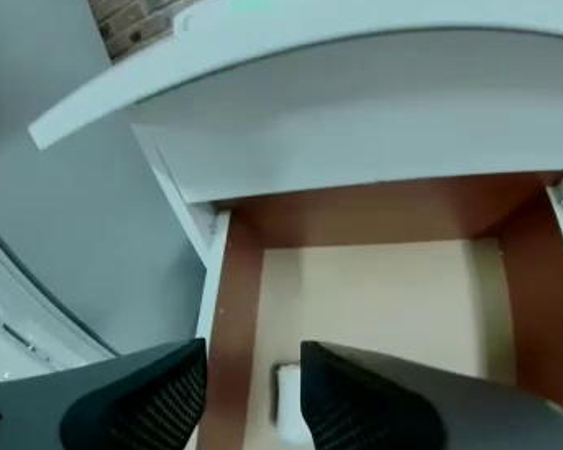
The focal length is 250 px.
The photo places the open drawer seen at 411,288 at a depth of 24 centimeters.
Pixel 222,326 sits 19 centimeters from the camera.
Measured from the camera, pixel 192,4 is 48 centimeters away.
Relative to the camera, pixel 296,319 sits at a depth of 25 centimeters.
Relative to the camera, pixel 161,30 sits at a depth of 52 centimeters.
